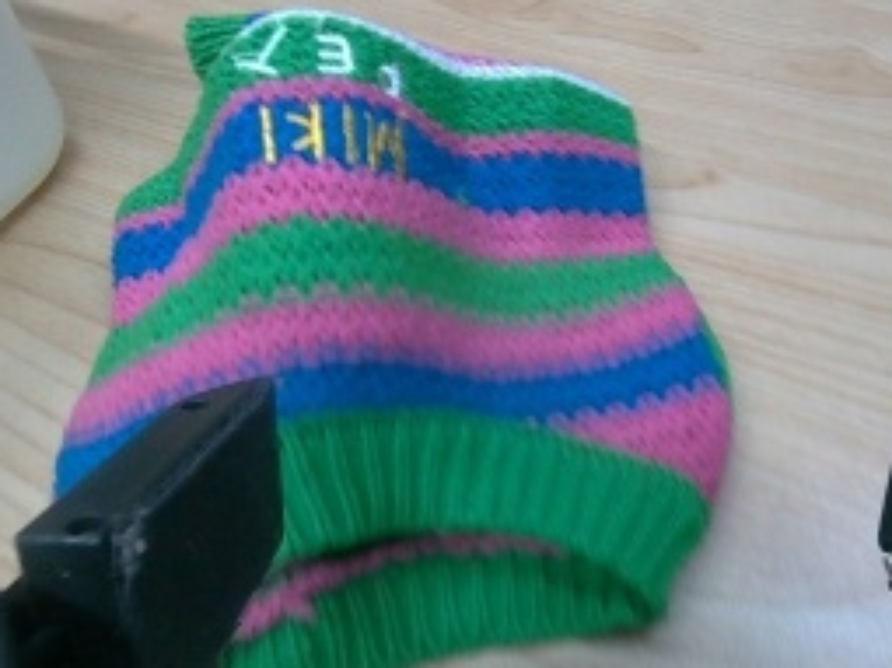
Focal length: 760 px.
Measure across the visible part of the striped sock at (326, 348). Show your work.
Actual span ≈ 13.5 cm
Endpoints: (73, 418), (663, 257)
Span in the image = √((663 − 73)² + (418 − 257)²) = 612 px
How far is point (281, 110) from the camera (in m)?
0.15
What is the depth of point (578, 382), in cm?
16.3
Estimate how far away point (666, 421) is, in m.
0.16
